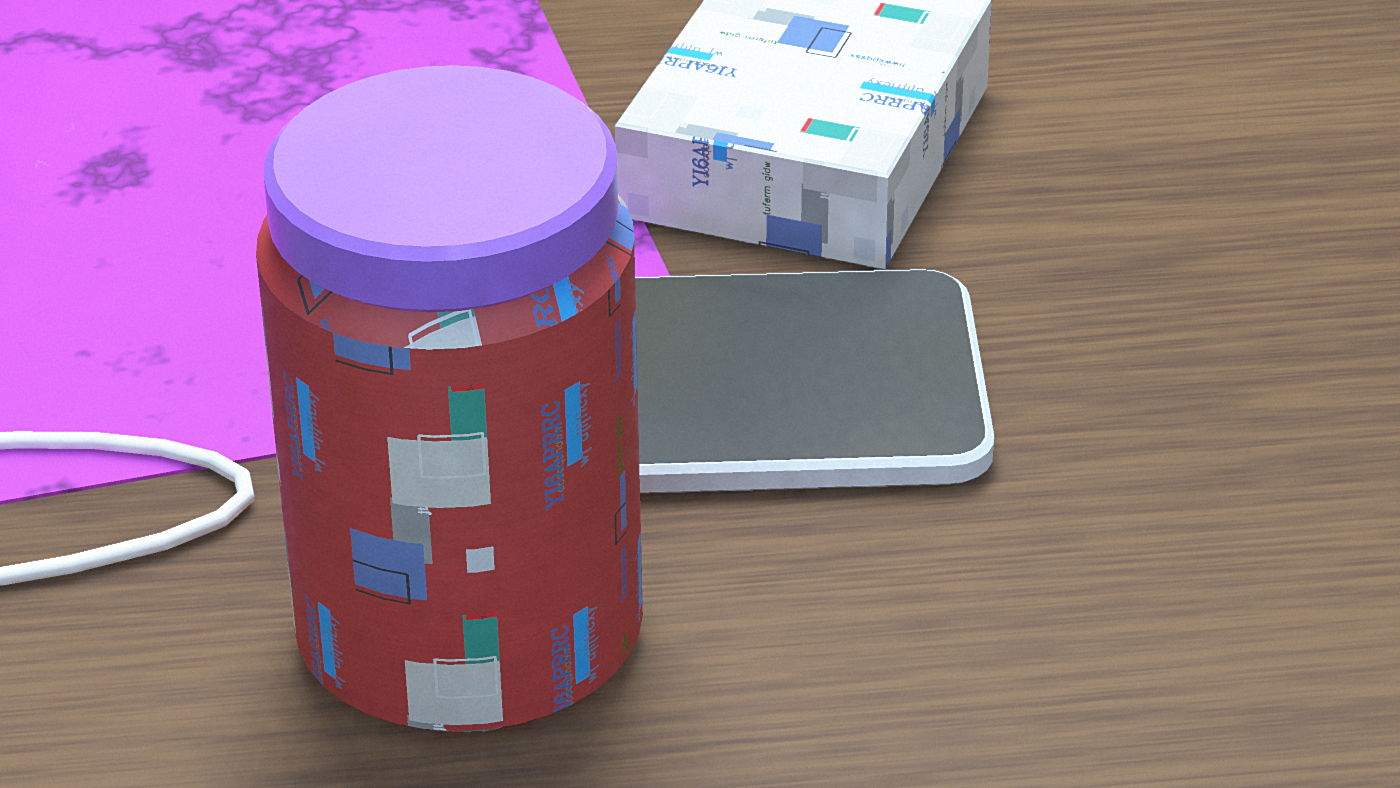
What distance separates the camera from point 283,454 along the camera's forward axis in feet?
2.26

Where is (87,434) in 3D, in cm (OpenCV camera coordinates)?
(-14.0, 0.9, 78.8)

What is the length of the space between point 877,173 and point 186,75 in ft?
0.67

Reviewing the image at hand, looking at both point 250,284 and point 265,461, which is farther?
point 250,284

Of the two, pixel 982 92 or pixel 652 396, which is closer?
pixel 652 396

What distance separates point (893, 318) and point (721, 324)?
4.1 cm

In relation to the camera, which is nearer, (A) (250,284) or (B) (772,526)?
(B) (772,526)

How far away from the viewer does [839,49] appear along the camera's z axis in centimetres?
87.4

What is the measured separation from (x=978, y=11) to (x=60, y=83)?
24.4 centimetres

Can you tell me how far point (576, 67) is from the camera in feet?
3.03

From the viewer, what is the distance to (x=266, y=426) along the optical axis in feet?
2.61

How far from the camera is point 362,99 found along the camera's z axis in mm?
681

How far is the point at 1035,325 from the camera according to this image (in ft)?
2.72

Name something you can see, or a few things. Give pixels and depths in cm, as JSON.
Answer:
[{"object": "box", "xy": [804, 121], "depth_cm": 84.7}]

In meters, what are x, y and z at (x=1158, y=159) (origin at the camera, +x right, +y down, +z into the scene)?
(0.118, -0.060, 0.886)

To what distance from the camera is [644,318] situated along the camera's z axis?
2.675 ft

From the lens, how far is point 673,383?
79.5 cm
